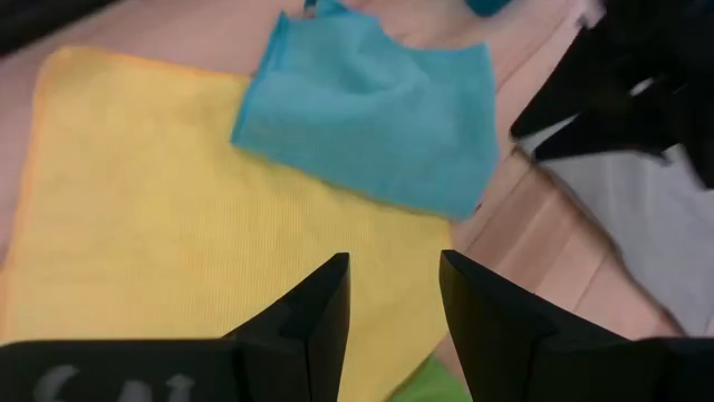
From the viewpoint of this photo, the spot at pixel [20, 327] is 208 mm away.
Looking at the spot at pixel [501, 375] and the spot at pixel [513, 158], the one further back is the spot at pixel [513, 158].
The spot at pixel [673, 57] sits 182 mm from the camera.
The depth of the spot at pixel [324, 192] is 285 mm.
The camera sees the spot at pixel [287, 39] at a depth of 287 mm.
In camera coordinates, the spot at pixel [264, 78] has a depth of 243 mm.
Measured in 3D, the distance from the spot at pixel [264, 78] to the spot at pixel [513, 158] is 247 mm.
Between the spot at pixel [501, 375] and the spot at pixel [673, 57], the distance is 204 mm.
